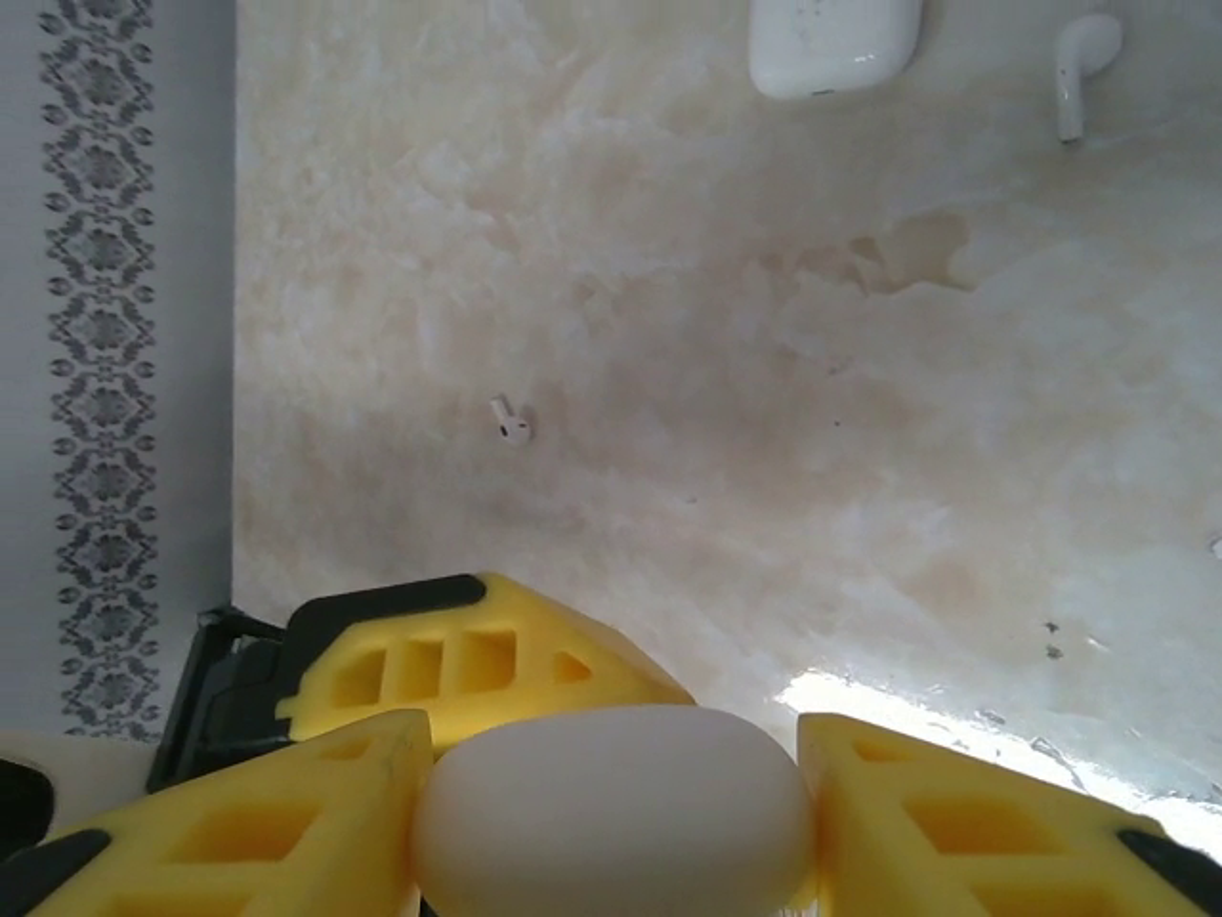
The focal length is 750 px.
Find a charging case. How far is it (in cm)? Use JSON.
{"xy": [812, 46], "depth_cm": 25.2}
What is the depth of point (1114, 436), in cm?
22.2
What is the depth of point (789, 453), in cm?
29.1
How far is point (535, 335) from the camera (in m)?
0.374
